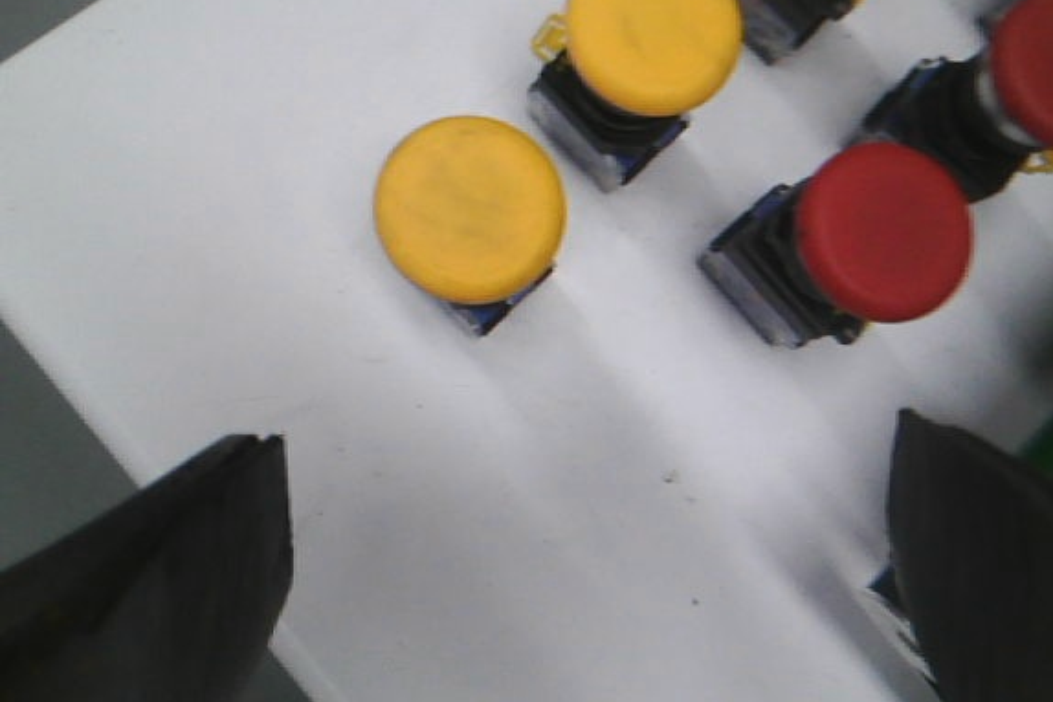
Suppose the red-capped button located at (883, 217) stays put and the yellow button located at (470, 204) is blown away from it. Would the yellow button located at (470, 204) drift to the right in the photo?
A) yes
B) no
B

To stop the yellow button located at (470, 204) from being pushed sideways into the red-capped button located at (883, 217), which side of the yellow button located at (470, 204) should a stopper go on, right or left, as the camera sees it?
A) right
B) left
A

